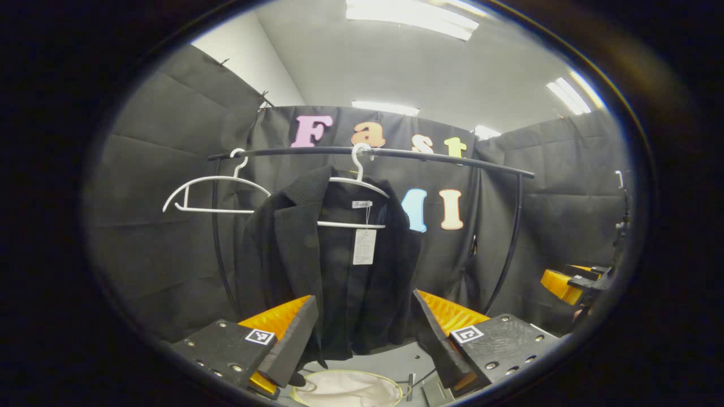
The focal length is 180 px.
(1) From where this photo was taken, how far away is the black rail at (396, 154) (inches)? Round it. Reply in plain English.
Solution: It's 13 inches away.
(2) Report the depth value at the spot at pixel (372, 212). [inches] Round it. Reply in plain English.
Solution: About 15 inches.
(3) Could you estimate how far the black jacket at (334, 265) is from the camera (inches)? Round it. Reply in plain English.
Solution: Looks like 14 inches.
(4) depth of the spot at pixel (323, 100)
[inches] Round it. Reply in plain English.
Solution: It's roughly 114 inches from the lens.
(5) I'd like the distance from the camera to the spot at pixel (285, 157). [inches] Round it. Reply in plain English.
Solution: Depth: 47 inches.
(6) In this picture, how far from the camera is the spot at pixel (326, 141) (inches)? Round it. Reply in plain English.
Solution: That's 48 inches.
